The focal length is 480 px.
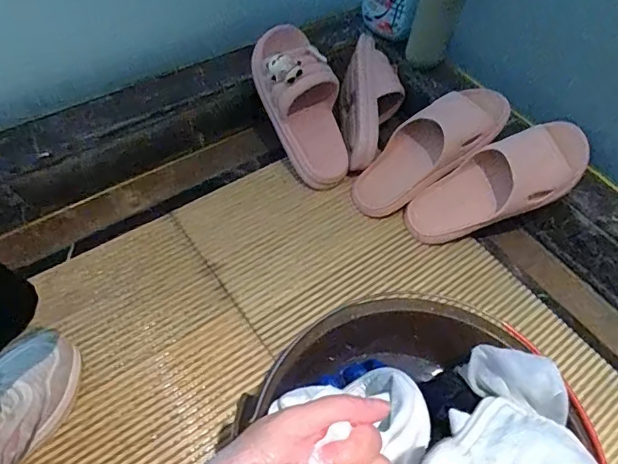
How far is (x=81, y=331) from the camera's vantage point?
1.883 feet

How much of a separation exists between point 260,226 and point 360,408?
451mm

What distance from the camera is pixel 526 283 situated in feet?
2.23

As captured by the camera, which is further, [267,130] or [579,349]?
[267,130]

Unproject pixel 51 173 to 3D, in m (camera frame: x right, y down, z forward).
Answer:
(-0.336, -0.076, 0.629)

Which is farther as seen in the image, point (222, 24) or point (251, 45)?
point (251, 45)

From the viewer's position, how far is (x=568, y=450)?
1.102 feet

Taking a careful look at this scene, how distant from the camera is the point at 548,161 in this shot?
628 millimetres

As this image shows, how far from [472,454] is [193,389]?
1.099 feet

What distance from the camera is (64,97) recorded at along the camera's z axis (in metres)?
0.62

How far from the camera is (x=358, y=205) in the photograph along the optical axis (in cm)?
72.1

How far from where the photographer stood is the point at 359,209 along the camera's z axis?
2.359ft

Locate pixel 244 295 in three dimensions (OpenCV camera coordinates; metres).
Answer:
(-0.084, 0.083, 0.626)

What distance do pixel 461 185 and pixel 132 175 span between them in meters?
0.48

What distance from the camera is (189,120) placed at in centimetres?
71.7

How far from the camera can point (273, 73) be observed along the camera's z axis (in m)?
0.68

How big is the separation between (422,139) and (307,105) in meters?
0.18

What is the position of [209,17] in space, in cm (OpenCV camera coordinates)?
(-13.2, -28.7, 64.2)

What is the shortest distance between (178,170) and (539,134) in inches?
20.52

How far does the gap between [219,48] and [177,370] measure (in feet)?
1.51

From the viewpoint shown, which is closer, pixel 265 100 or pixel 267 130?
pixel 265 100
